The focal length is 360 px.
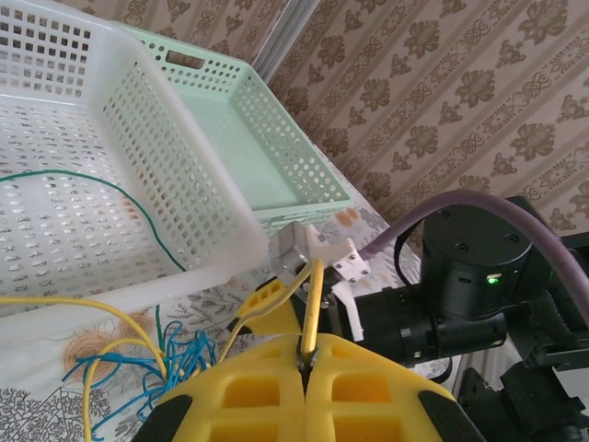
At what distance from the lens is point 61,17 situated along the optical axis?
0.373 meters

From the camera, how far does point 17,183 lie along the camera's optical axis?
329 mm

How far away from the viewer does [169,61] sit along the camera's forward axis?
1.807ft

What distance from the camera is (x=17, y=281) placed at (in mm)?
277

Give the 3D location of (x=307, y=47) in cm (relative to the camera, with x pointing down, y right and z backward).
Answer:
(-39.7, 2.3, -81.3)

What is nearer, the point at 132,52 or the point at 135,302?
the point at 135,302

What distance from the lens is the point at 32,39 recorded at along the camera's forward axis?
369mm

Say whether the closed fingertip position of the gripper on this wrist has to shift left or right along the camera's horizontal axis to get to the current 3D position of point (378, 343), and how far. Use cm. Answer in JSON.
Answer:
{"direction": "right", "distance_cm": 5.4}

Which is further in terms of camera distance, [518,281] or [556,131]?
[556,131]

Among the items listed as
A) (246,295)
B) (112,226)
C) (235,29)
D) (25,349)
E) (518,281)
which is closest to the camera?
(518,281)

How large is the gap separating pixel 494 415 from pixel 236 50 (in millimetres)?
802

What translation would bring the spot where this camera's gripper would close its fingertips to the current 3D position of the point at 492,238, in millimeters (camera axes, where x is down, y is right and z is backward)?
(-25, 108, -106)

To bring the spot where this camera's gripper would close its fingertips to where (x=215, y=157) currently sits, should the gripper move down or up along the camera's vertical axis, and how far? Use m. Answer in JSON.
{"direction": "up", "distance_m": 0.100}

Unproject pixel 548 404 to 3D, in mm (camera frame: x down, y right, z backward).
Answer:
(204, 280, -395)

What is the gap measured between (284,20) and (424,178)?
464mm

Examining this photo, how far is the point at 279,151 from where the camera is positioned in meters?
0.625

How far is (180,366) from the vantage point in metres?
0.312

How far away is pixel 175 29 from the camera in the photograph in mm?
630

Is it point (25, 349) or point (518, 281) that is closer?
point (518, 281)

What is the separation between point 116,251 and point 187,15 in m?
0.479

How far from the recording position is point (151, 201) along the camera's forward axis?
394 millimetres

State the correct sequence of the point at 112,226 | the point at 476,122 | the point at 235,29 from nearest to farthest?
the point at 112,226 → the point at 476,122 → the point at 235,29

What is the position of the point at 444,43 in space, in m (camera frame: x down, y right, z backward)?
(-0.335, 0.276, -0.670)

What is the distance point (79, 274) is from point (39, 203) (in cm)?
8.4

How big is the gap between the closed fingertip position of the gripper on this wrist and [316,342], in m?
0.011

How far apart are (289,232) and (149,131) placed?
0.257 meters

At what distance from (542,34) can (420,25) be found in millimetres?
206
